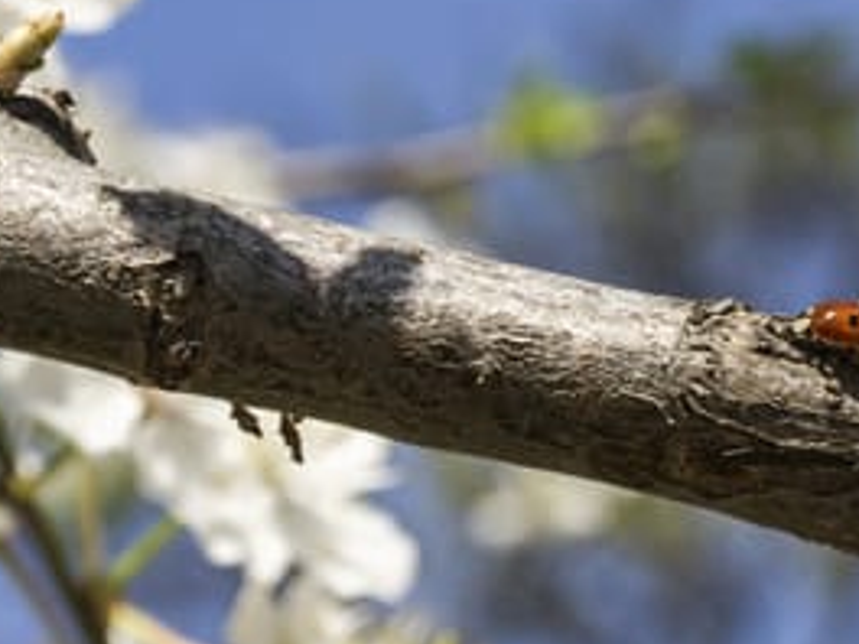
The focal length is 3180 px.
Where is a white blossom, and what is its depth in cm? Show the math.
Pixel: (278, 499)
Edges: (138, 437), (418, 564)
Size in pixels = √((418 - 138)² + (564 - 437)²) = 307 px
Actual size ≈ 2.3 cm
Depth = focal length × actual size / size in pixels = 3180 × 2.3 / 307 = 23.8 cm
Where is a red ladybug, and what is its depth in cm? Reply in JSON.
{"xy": [847, 330], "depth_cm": 16.9}
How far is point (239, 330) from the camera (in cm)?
16.5
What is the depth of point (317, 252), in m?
0.166
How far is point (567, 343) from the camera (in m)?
0.166
